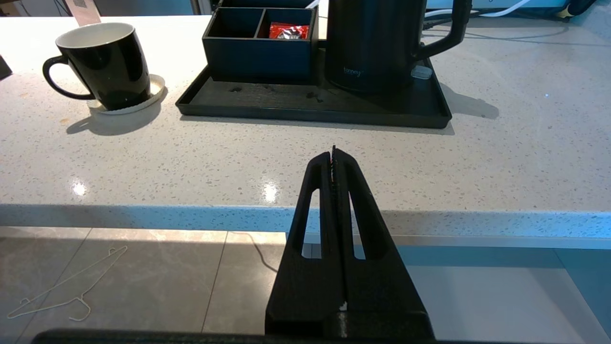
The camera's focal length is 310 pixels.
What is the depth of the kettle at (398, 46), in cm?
40.5
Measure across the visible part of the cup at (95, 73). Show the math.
Real size ≈ 11.0 cm
Endpoints: (85, 26), (103, 105)
Size in the image = sqrt((103 - 85)^2 + (105 - 26)^2) = 81 px
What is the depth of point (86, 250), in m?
1.287
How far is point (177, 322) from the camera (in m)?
1.058
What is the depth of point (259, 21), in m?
0.498
